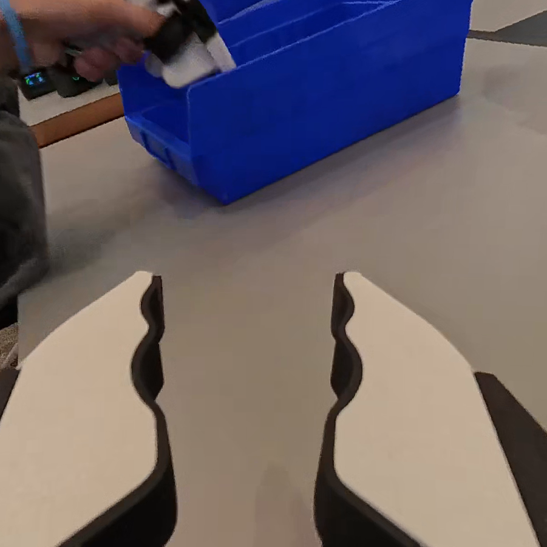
which nearer the spot at pixel (339, 518) or the spot at pixel (451, 374) = The spot at pixel (339, 518).
estimated depth of the spot at pixel (294, 52) = 38.7 cm.
the spot at pixel (413, 453) z distance from camera = 7.4 cm.
the spot at pixel (186, 81) behind the spot at pixel (110, 457) (depth) = 37.3 cm.
the spot at pixel (198, 297) depth (from camera) = 32.5 cm.
